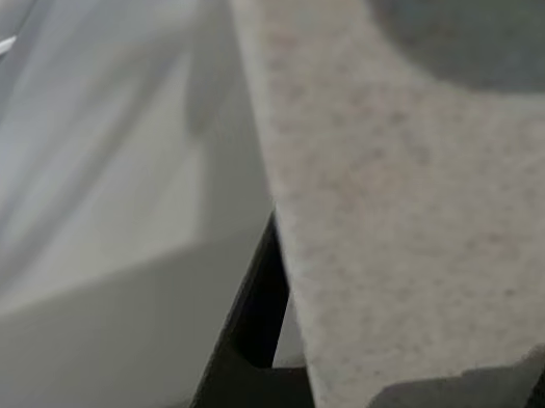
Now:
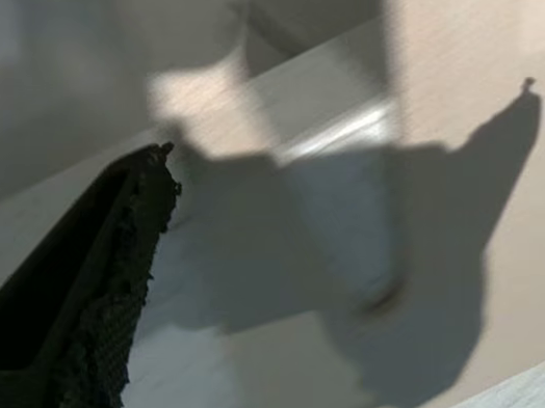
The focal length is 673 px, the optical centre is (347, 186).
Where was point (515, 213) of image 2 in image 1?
out of view
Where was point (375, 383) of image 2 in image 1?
out of view
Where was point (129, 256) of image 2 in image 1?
on the gripper
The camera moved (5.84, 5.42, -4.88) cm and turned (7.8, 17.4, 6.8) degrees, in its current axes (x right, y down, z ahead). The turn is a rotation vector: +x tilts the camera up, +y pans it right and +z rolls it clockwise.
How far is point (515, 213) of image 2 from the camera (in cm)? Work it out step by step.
Match in image 1: out of view, so can't triangulate
Estimated depth ≈ 17.2 cm
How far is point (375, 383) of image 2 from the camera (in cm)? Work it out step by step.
Match in image 1: out of view, so can't triangulate
Estimated depth ≈ 18.2 cm
